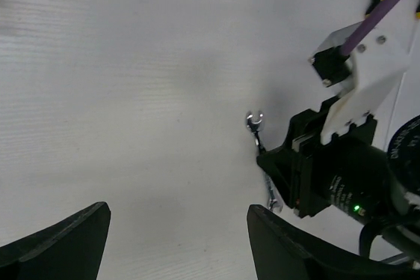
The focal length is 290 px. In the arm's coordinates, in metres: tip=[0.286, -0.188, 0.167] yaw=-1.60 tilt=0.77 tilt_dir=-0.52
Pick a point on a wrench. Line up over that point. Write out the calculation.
Wrench: at (260, 137)
Spot straight below the gripper: (120, 162)
Error right in the picture ≈ 0.162 m
Error up in the picture ≈ 0.018 m
Picture right, in the arm's axes = (cos(yaw), sin(yaw)) = (cos(-1.60), sin(-1.60)) = (-0.029, -1.000)
Picture up, in the arm's axes = (-sin(yaw), cos(yaw)) = (1.000, -0.029)
Move = error right × picture right + error up × picture up = 0.162 × (-0.029, -1.000) + 0.018 × (1.000, -0.029) = (0.013, -0.163) m
New position = tip + move = (0.286, -0.188) + (0.013, -0.163) = (0.299, -0.351) m
Length of the move = √(0.013² + (-0.163)²) = 0.164 m
Lined up before the move (within 0.02 m)? 0.164 ≥ 0.02, so no
